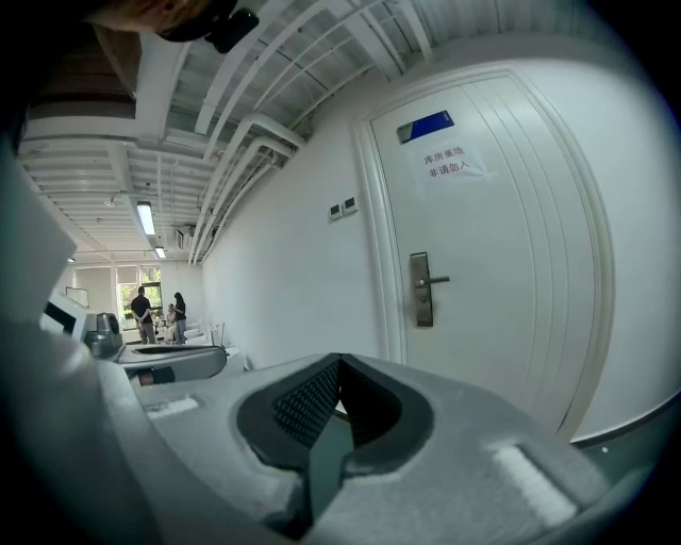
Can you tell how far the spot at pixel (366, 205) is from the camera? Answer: 81.0 centimeters
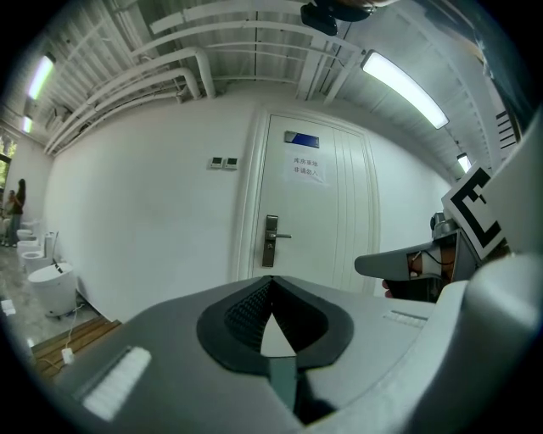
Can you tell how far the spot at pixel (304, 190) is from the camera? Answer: 86.2 centimeters
